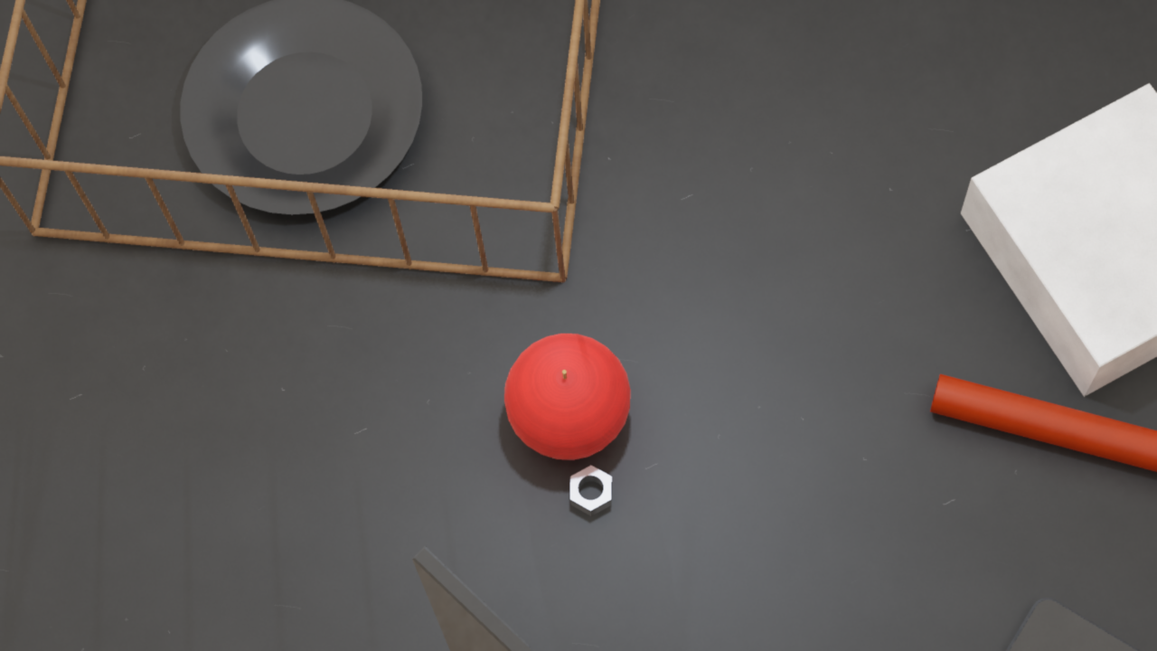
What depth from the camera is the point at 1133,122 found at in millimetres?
1448

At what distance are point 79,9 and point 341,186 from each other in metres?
0.301

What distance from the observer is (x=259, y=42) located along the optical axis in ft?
5.071

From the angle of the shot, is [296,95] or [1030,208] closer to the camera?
[1030,208]

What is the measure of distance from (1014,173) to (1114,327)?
0.390ft

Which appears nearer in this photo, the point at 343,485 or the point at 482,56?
the point at 343,485

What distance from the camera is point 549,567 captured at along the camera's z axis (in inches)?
55.83

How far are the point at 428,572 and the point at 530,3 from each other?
2.188 feet

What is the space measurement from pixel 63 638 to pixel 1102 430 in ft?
2.173

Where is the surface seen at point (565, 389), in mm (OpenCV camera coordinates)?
(-8, 39, 1383)

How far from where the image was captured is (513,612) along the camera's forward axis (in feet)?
4.622

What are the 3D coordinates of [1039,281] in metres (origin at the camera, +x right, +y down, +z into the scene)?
(0.289, -0.028, 1.417)

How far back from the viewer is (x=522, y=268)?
149.1 cm

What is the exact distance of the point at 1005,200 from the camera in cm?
143.2

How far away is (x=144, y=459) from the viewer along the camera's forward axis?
145.3cm

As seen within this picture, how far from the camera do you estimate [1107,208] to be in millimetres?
1427
